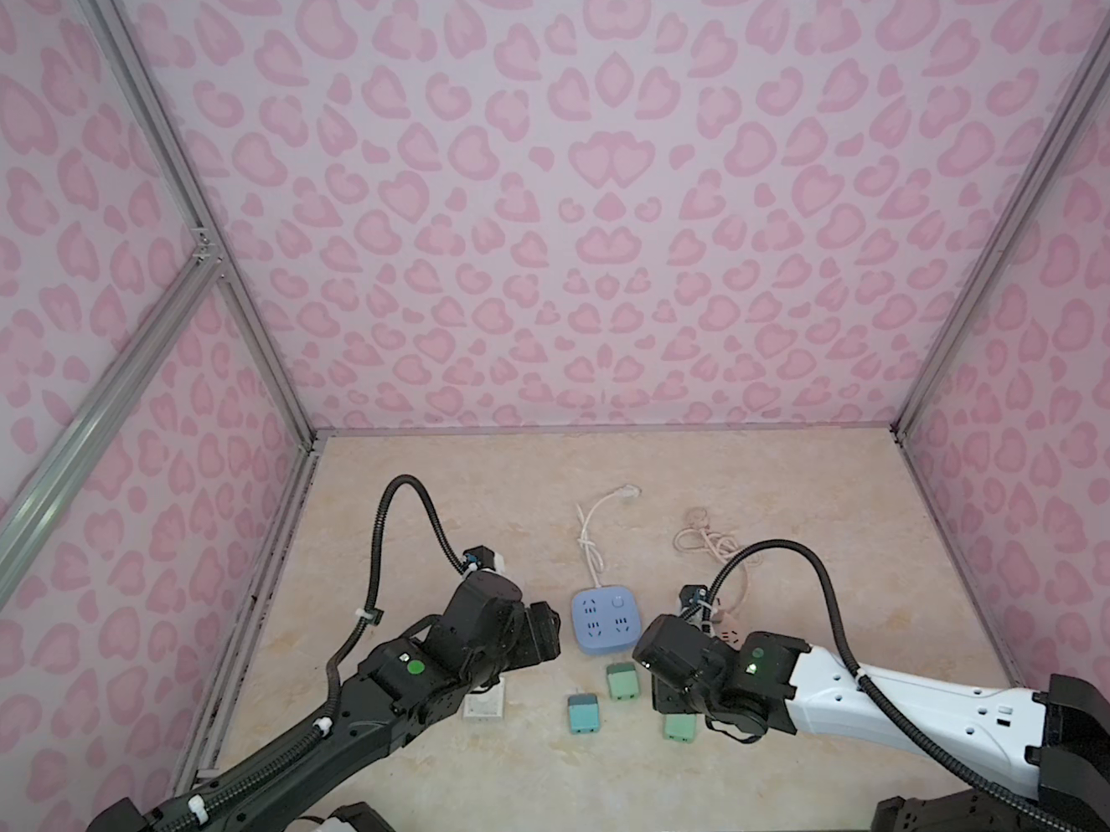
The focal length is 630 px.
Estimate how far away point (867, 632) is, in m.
0.954
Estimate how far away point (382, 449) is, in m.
1.216
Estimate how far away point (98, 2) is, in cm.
70.9
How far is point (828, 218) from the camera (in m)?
0.948
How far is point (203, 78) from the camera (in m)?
0.794
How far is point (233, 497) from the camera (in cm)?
104.0
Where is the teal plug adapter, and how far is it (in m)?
(585, 712), 0.862 m
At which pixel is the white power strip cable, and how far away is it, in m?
(627, 491), 1.112 m
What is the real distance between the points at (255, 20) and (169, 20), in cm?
10.0
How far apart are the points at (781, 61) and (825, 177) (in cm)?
17.6
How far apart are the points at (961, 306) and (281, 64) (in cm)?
107.0
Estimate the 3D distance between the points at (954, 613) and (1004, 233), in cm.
58.1
